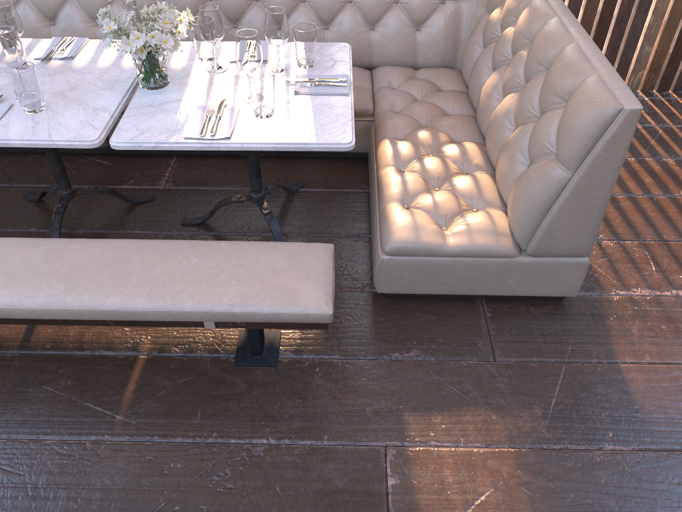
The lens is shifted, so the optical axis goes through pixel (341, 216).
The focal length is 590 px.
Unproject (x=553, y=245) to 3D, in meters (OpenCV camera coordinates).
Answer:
(0.74, 0.10, 2.06)

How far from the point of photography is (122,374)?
2.01 meters

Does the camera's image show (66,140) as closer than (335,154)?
Yes

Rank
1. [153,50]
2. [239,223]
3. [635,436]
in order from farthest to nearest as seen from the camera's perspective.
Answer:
1. [239,223]
2. [153,50]
3. [635,436]

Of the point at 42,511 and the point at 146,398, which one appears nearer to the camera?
the point at 42,511

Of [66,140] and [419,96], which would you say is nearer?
[66,140]

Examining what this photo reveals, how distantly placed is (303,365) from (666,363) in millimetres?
1270

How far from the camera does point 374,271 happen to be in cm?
219

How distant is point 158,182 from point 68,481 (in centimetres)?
146

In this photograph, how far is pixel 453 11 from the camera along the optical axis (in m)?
3.03

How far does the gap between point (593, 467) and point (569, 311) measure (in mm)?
626

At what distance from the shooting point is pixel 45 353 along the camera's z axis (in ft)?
6.81

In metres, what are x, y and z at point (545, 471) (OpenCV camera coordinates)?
(0.61, 0.76, 1.76)

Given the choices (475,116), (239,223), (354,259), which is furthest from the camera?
(475,116)

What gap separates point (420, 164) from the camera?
95.9 inches

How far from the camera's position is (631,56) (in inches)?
136

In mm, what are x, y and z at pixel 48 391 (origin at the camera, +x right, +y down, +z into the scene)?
(-969, 580, 1951)

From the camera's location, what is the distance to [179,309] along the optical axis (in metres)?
1.73

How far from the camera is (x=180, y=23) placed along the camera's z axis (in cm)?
202

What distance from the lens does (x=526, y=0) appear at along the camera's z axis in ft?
8.17

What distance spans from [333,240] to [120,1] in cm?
172

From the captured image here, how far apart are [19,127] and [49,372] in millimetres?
832

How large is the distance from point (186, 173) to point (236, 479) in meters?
1.60
